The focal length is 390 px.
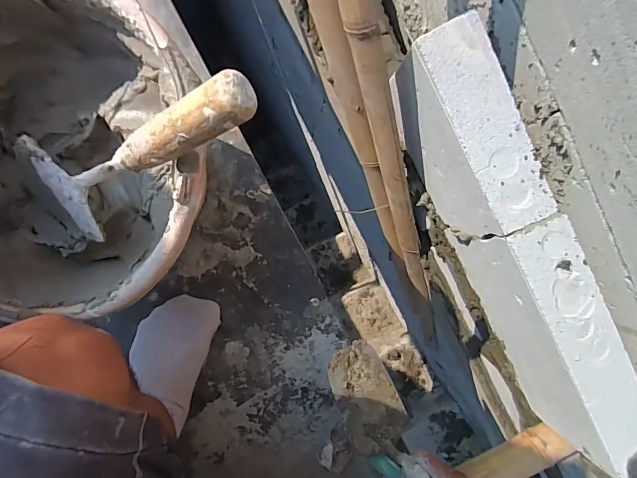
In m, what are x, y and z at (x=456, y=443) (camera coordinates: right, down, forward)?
(0.507, 0.755, 1.364)

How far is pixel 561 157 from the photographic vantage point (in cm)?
49.2

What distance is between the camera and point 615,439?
1.491ft

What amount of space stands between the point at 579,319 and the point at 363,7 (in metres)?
0.424

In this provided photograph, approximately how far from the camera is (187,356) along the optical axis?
503 millimetres

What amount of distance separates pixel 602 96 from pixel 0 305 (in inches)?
23.44

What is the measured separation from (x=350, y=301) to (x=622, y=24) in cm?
149.9

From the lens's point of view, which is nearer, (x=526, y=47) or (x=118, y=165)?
(x=118, y=165)

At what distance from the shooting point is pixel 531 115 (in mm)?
509

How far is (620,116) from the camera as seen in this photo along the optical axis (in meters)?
0.387

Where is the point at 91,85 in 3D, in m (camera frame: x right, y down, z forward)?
(-0.228, -0.154, 0.421)

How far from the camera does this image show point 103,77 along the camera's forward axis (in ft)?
1.376

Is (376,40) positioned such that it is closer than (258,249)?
Yes

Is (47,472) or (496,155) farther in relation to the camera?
(496,155)

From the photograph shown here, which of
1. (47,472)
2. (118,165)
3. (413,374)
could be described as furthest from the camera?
(413,374)

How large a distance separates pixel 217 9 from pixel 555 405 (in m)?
2.475

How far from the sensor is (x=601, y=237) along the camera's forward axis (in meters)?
0.484

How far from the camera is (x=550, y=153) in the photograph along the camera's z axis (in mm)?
504

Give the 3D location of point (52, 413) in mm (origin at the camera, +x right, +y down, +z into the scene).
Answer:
(-109, 72, 160)

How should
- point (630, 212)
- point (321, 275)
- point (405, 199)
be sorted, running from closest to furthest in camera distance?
point (630, 212) < point (405, 199) < point (321, 275)

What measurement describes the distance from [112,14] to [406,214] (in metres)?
0.485

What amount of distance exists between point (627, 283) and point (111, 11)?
62.1cm

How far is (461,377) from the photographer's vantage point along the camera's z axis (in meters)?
1.176
